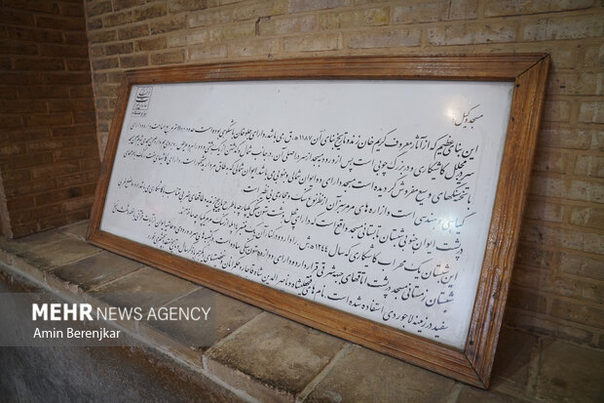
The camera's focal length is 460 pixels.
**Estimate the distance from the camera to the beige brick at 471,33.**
41.4 inches, roughly.

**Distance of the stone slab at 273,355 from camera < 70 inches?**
yes

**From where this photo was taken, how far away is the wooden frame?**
Roughly 41.0 inches from the viewpoint.

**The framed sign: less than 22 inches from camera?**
no

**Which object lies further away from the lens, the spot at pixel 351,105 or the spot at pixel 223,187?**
The spot at pixel 223,187 is the more distant one.

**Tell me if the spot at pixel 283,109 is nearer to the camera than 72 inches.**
yes

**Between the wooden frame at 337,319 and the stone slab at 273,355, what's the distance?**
~6.5 inches

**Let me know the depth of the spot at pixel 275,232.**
That's 46.7 inches.

